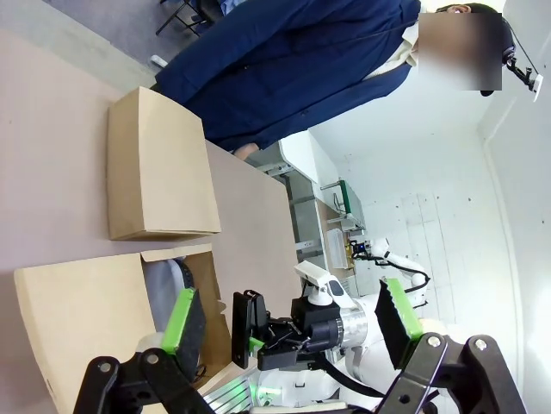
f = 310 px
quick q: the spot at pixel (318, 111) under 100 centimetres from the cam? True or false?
true
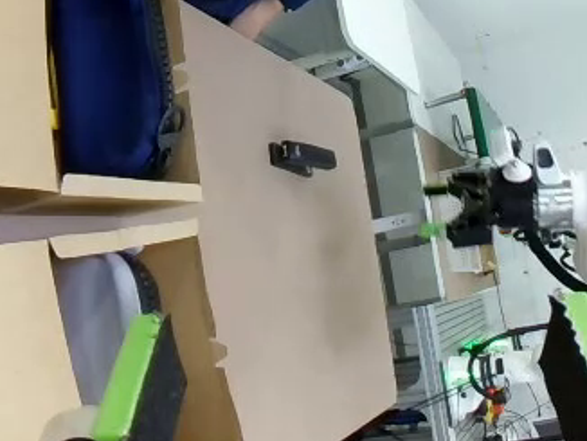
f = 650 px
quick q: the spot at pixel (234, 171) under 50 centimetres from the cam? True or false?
false
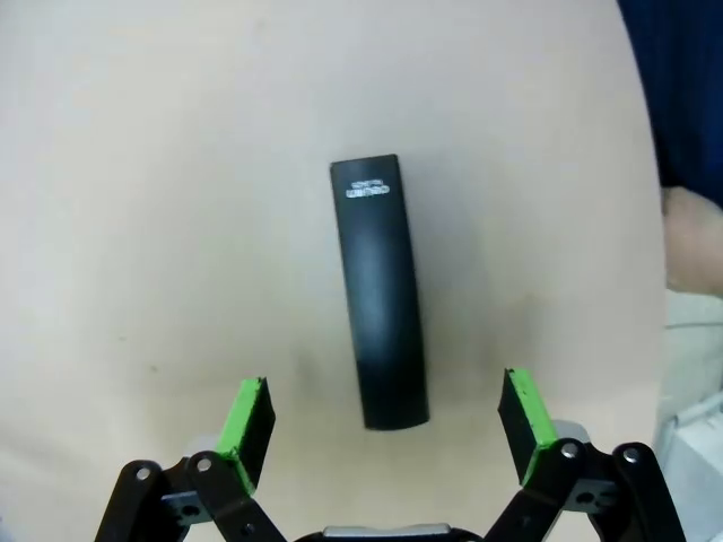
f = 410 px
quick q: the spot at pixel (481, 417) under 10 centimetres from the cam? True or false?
false
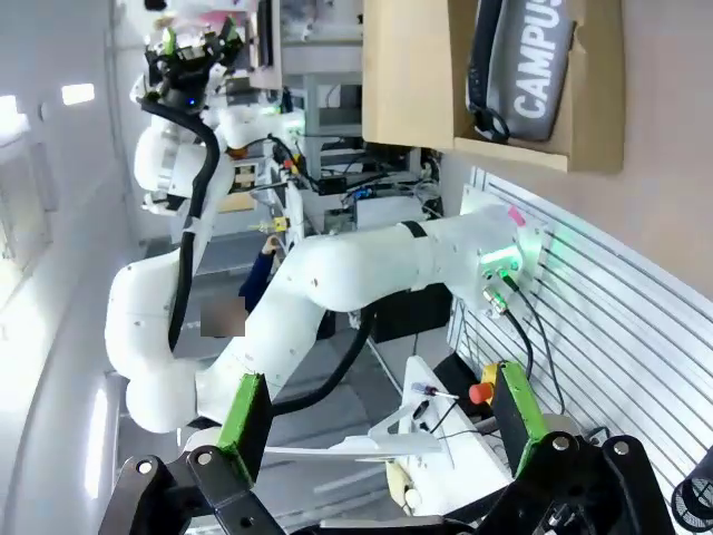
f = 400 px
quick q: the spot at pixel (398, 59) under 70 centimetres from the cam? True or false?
true
